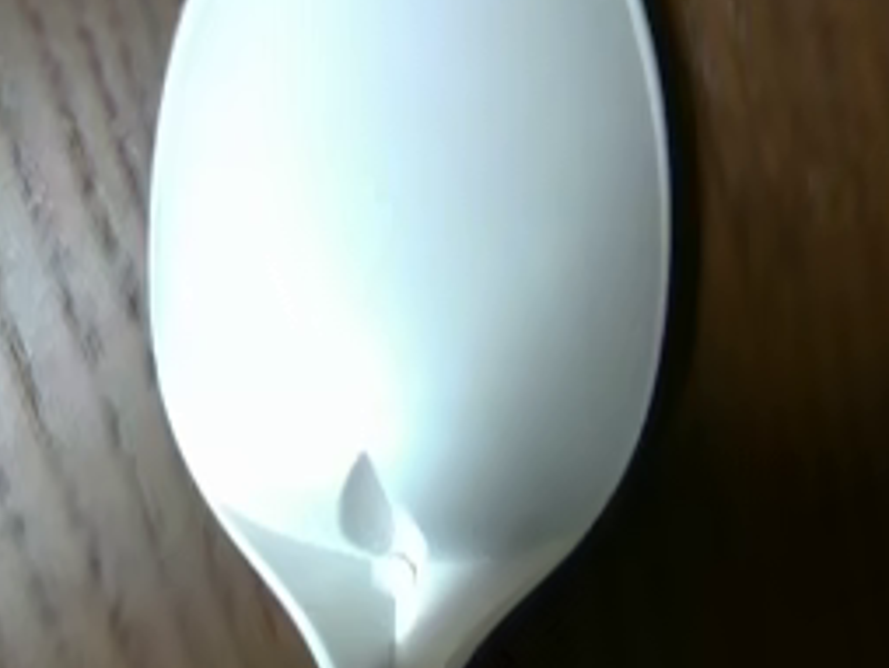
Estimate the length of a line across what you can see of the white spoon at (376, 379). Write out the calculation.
True size ≈ 3.7 cm
Edges: (162, 379), (652, 379)
Size in pixels = 652 - 162 = 490 px
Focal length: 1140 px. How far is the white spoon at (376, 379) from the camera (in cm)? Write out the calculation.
Distance = focal length · true size / size in pixels = 1140 · 3.7 / 490 = 8.6 cm
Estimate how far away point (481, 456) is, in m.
0.09
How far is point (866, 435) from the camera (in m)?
0.09
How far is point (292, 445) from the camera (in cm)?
8.7
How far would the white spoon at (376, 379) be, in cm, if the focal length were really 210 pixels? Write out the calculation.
Distance = focal length · true size / size in pixels = 210 · 3.7 / 490 = 1.6 cm
